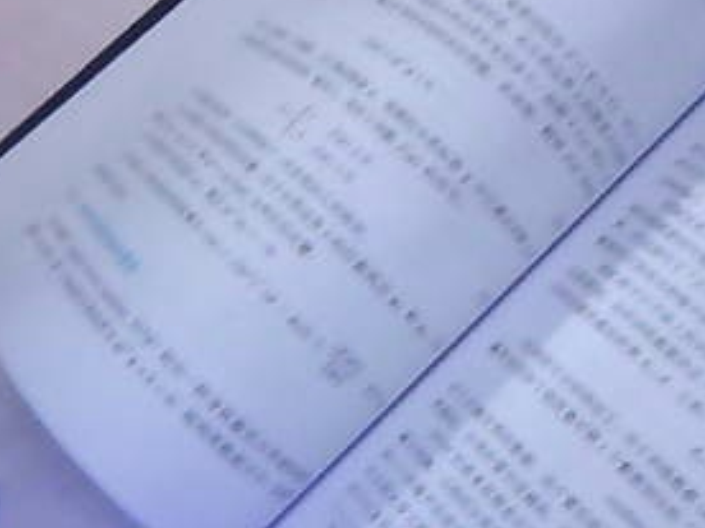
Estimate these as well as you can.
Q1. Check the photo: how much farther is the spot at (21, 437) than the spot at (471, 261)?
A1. 0.075 m

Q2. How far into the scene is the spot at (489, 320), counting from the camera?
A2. 0.274 m

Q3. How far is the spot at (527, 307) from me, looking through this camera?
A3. 0.273 m

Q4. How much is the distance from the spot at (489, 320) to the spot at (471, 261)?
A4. 0.018 m

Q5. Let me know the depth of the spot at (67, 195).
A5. 0.301 m

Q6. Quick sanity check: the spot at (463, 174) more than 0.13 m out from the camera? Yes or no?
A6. yes

